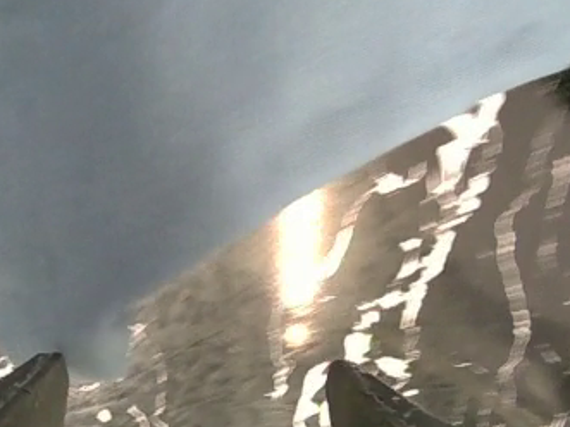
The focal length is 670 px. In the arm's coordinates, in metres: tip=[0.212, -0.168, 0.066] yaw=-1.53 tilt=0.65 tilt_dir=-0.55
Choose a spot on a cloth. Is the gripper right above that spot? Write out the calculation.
Cloth: pixel (167, 78)
Where the gripper would land: (123, 295)
Offset right in the picture ~ 0.014 m
Offset up in the picture ~ 0.061 m
Picture right, in the arm's axes = (cos(yaw), sin(yaw)) = (cos(-1.53), sin(-1.53)) = (0.041, -0.999)
Picture up, in the arm's axes = (-sin(yaw), cos(yaw)) = (0.999, 0.041)
Move = offset right * picture right + offset up * picture up = 0.014 * (0.041, -0.999) + 0.061 * (0.999, 0.041) = (0.062, -0.011) m
New position = tip + move = (0.212, -0.168) + (0.062, -0.011) = (0.274, -0.179) m
Length of the move = sqrt(0.062**2 + (-0.011)**2) = 0.063 m
Lined up (within 0.02 m)? 0.063 >= 0.02, so no
